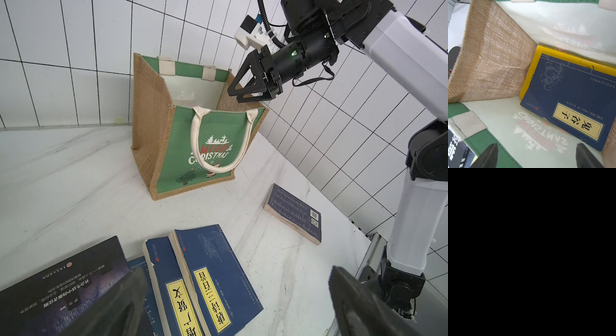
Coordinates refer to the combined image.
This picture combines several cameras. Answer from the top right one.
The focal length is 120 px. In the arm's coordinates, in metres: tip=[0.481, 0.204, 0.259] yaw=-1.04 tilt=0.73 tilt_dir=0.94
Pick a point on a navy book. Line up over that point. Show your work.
Navy book: at (572, 97)
Going straight down, the gripper lands at: (563, 124)
Offset right in the image ~ 0.022 m
Offset up in the image ~ 0.055 m
Image right, in the arm's axes = (cos(yaw), sin(yaw)) = (cos(-1.04), sin(-1.04)) = (0.506, -0.862)
Image up, in the arm's axes = (-sin(yaw), cos(yaw)) = (0.862, 0.506)
Move = offset right * image right + offset up * image up = 0.022 * (0.506, -0.862) + 0.055 * (0.862, 0.506) = (0.059, 0.009) m
Target = tip + move = (0.481, 0.204) + (0.059, 0.009) = (0.540, 0.213) m
Length of the move = sqrt(0.059**2 + 0.009**2) = 0.060 m
Lined up before the move (within 0.02 m)? 0.060 >= 0.02, so no
